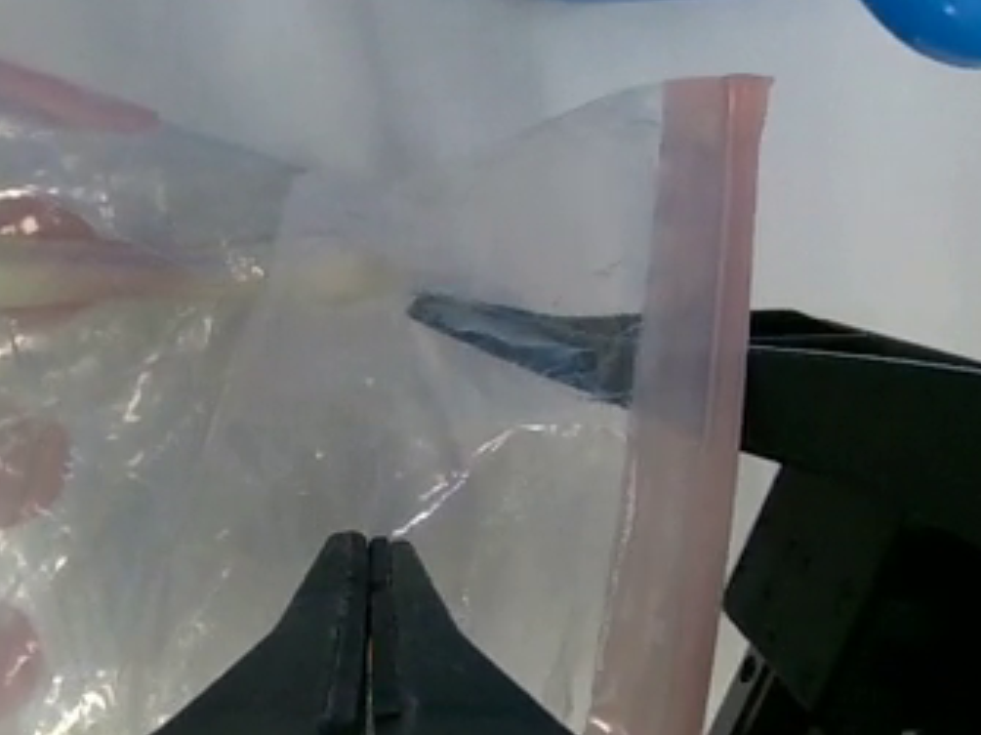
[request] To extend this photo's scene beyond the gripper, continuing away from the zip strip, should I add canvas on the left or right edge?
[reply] left
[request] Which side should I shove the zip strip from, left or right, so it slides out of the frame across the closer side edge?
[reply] left
